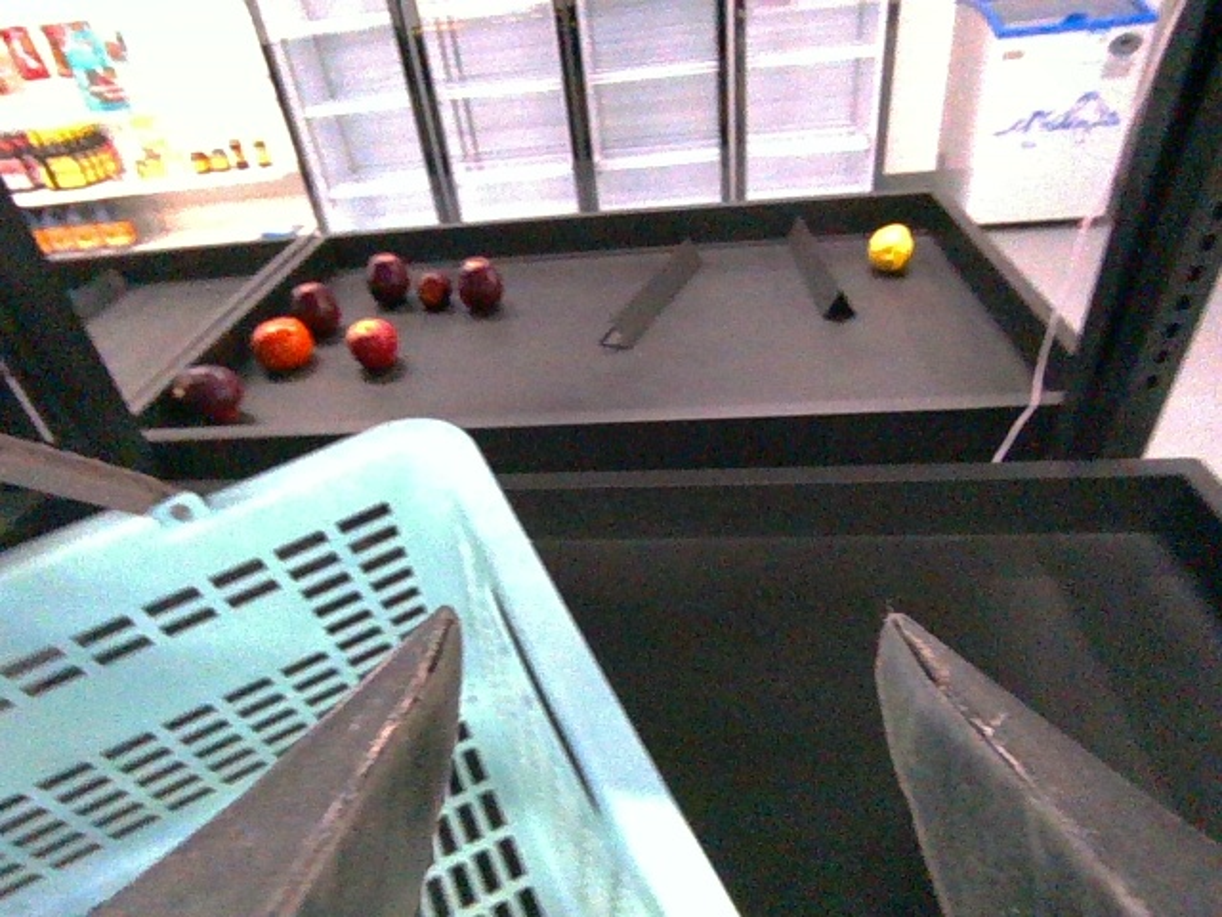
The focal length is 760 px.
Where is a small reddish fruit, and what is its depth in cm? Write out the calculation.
Position in the image: (281, 342)
Opposite edges: (251, 344), (312, 344)
Span in pixels = 312 − 251 = 61 px
Real span ≈ 8.5 cm
Distance from the camera = focal length × real span ÷ span in pixels = 760 × 8.5 ÷ 61 = 105.9 cm
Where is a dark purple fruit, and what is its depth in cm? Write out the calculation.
Position in the image: (205, 390)
Opposite edges: (198, 415), (222, 367)
Span in pixels = √((222 − 198)² + (415 − 367)²) = 54 px
Real span ≈ 7.1 cm
Distance from the camera = focal length × real span ÷ span in pixels = 760 × 7.1 ÷ 54 = 99.9 cm
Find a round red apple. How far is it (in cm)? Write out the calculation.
Position in the image: (371, 339)
Opposite edges: (372, 319), (372, 371)
Span in pixels = 371 − 319 = 52 px
Real span ≈ 7.4 cm
Distance from the camera = focal length × real span ÷ span in pixels = 760 × 7.4 ÷ 52 = 108.2 cm
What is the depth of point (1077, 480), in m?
0.70
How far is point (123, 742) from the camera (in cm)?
36.4
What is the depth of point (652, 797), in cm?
20.8
